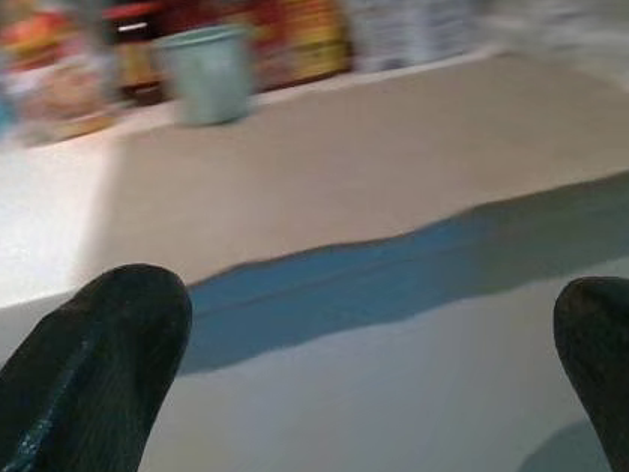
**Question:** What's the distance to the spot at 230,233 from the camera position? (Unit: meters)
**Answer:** 0.356 m

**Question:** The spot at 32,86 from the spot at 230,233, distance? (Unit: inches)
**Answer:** 14.1 in

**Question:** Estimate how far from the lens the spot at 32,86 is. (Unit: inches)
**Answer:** 23.5 in

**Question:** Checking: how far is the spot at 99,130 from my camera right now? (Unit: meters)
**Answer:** 0.635 m

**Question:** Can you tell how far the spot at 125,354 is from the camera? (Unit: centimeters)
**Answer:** 7.8 cm

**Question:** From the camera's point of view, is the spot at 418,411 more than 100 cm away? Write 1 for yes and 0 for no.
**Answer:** 0

